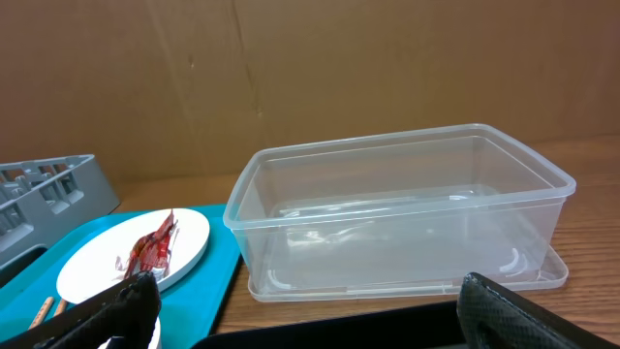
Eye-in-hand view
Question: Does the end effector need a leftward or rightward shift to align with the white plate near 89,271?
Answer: Left.

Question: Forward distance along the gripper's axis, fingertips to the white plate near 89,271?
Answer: 231 mm.

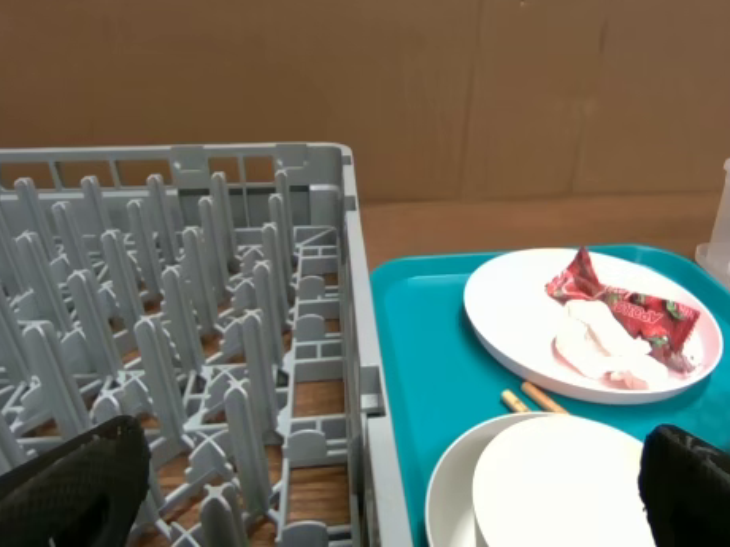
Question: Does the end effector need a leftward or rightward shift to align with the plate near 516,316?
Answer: Right.

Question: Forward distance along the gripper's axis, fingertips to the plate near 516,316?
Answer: 265 mm.

